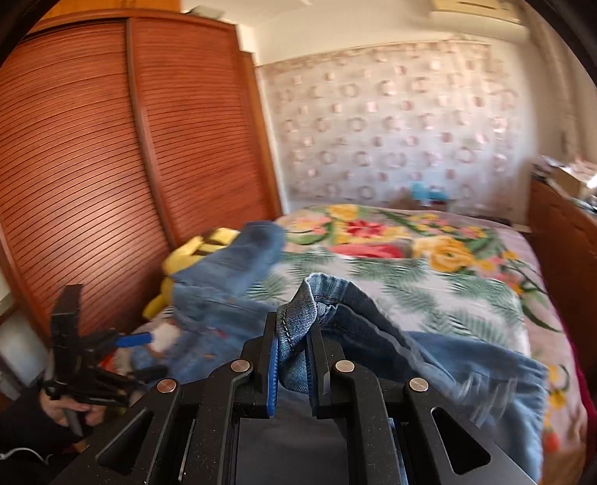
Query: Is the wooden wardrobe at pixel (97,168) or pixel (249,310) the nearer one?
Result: Pixel (249,310)
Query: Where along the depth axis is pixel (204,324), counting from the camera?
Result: About 13.6 in
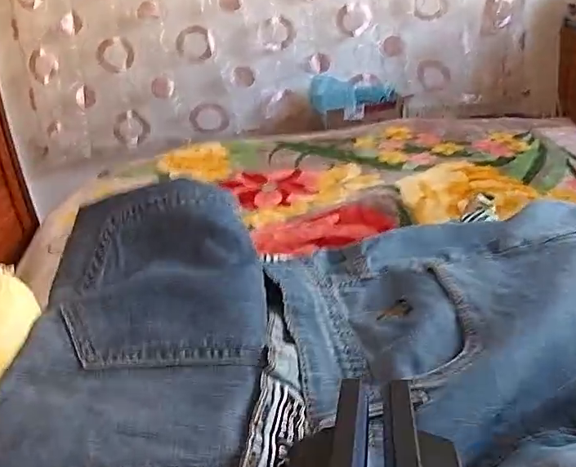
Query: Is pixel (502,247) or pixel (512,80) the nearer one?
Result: Pixel (502,247)
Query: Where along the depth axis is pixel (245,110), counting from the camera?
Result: About 78.0 in
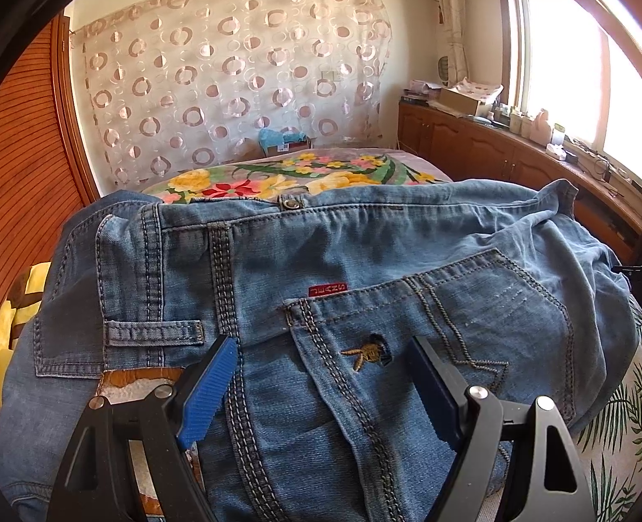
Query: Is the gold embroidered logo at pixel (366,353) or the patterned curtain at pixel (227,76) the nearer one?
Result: The gold embroidered logo
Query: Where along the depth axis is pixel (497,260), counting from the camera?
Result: About 5.3 in
